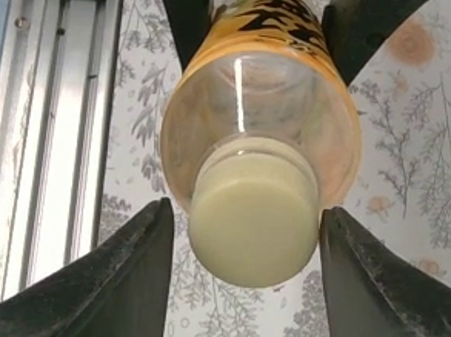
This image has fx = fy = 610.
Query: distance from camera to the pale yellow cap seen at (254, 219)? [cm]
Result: ~13.6cm
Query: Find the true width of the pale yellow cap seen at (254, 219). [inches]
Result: ~1.2in
